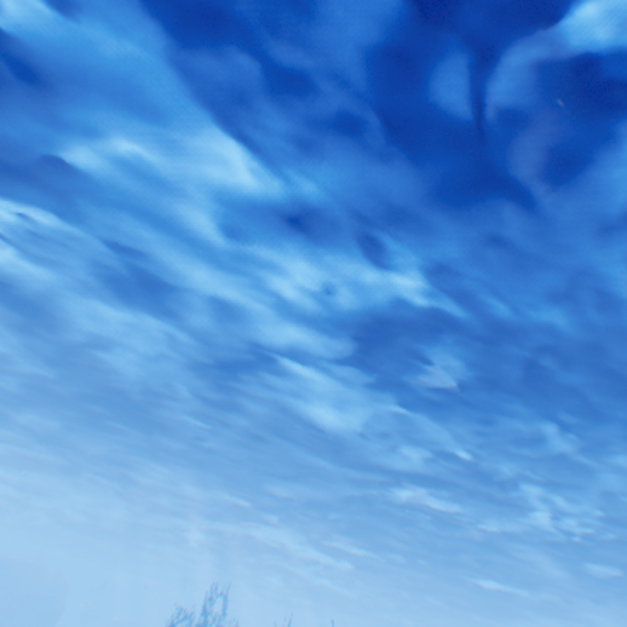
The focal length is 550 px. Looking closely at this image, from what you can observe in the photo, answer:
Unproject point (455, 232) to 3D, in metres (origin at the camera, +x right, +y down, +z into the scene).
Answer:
(2.50, -1.45, 9.38)

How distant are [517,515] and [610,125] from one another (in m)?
17.2

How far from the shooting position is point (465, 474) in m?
18.6

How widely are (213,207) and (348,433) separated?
33.3 feet

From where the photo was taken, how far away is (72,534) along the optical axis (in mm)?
52219

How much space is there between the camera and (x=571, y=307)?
10334mm

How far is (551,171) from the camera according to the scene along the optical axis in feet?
25.7

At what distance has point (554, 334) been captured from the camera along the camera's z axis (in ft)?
36.7

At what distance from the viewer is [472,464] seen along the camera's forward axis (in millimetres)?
17792

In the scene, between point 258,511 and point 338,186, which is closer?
point 338,186

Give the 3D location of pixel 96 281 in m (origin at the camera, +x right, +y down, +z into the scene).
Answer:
(-5.40, -0.86, 13.80)

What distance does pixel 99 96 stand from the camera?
8672 millimetres

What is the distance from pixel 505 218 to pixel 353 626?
5993 centimetres

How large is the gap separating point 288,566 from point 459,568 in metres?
14.8

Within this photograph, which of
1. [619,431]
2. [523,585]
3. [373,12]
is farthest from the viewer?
[523,585]

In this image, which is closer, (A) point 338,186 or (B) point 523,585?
(A) point 338,186

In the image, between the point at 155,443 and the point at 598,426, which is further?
the point at 155,443

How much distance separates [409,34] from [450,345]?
24.4 feet

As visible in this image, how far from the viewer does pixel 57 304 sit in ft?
50.3

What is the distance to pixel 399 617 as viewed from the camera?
156 feet

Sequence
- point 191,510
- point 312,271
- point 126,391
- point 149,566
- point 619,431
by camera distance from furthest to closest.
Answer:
point 149,566, point 191,510, point 126,391, point 619,431, point 312,271

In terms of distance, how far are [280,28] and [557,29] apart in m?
3.52

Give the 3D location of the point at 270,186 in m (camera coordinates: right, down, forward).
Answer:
(-0.76, -2.29, 9.50)
